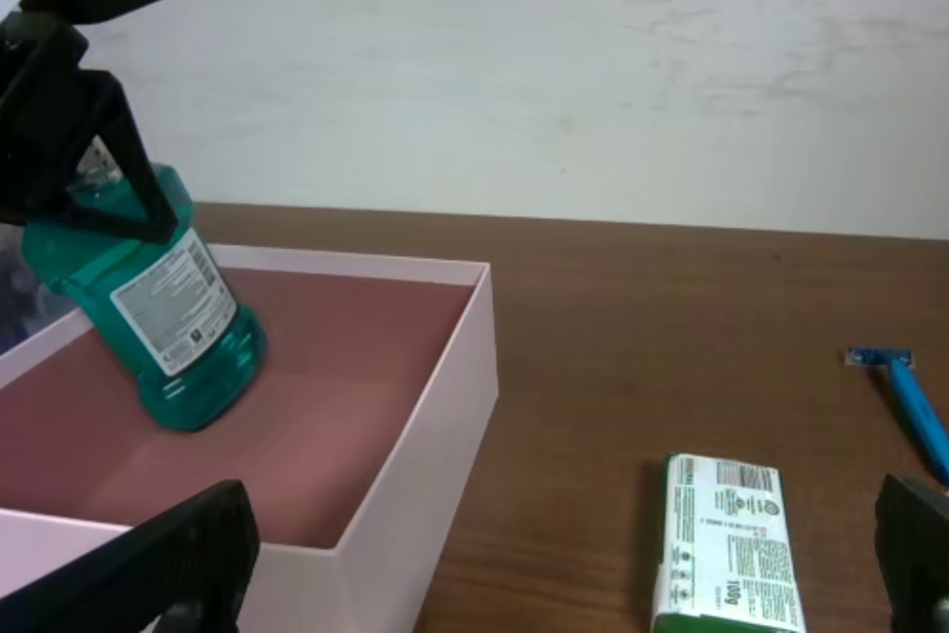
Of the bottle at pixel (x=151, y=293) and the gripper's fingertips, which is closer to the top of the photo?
The bottle at pixel (x=151, y=293)
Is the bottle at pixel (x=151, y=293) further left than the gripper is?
Yes
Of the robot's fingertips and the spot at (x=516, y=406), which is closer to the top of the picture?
The spot at (x=516, y=406)
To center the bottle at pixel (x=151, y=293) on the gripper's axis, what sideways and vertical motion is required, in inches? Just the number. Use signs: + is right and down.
-7.7, 2.2
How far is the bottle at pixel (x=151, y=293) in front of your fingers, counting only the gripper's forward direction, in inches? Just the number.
7.8
